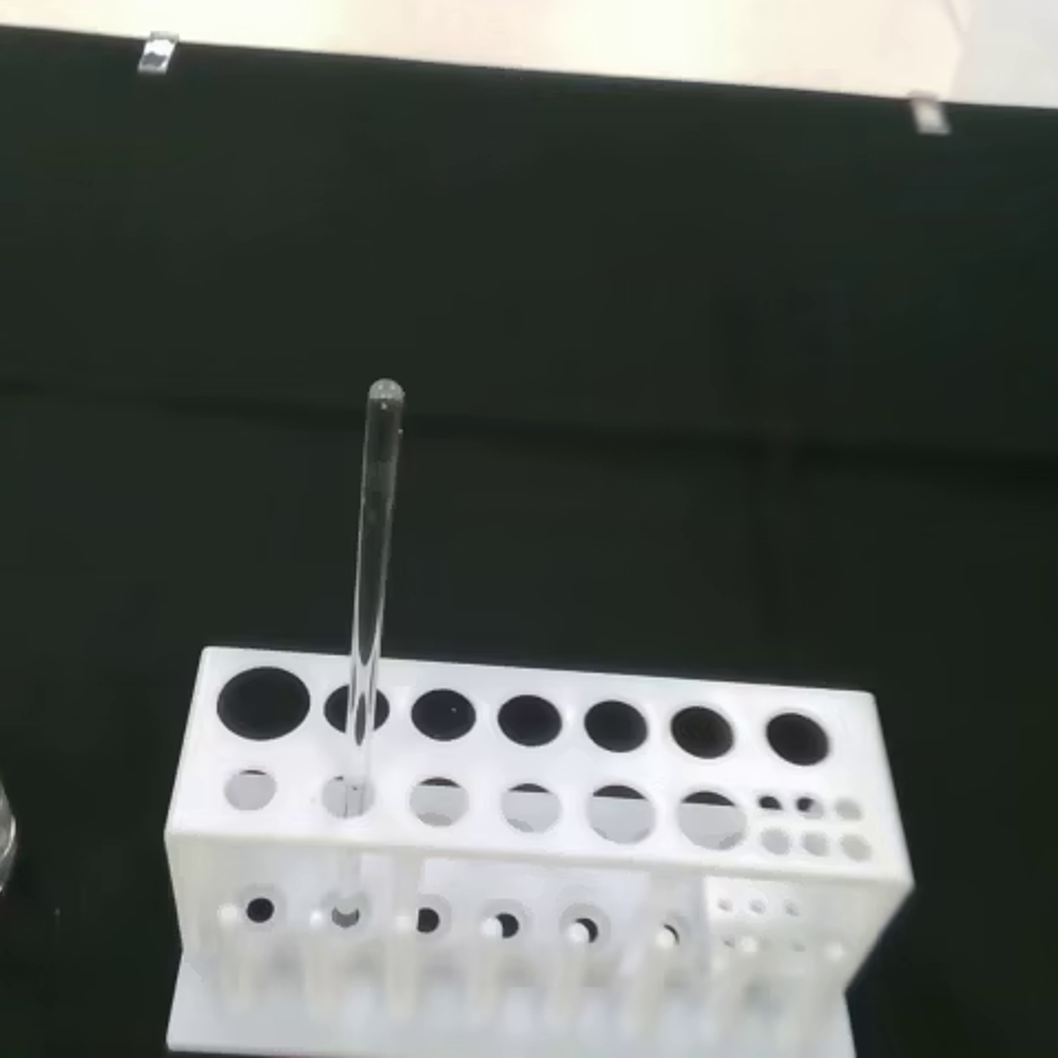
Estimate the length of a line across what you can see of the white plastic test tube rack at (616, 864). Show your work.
Real size ≈ 22.6 cm
Edges: (168, 847), (910, 886)
Apparent size = sqrt((910 - 168)^2 + (886 - 847)^2) = 743 px
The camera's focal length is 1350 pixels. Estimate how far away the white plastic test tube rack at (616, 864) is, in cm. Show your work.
Distance = focal length * real size / apparent size = 1350 * 22.6 / 743 = 41.1 cm
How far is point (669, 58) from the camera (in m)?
0.912
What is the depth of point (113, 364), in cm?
67.1
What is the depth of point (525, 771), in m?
0.429
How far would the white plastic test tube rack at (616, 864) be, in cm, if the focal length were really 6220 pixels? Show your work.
Distance = focal length * real size / apparent size = 6220 * 22.6 / 743 = 189.2 cm
